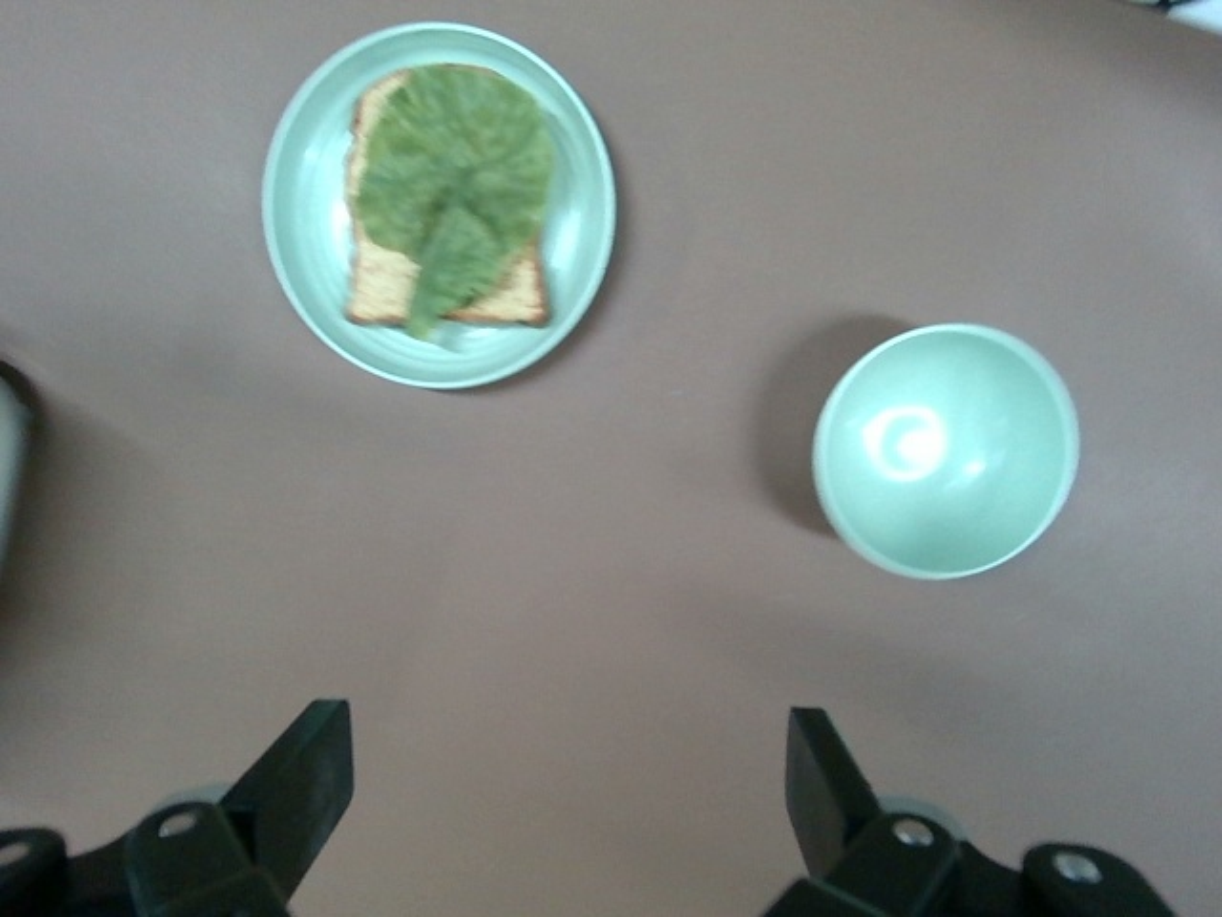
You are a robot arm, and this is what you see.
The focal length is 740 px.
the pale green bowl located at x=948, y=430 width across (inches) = 5.5
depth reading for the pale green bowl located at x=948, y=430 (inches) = 16.8
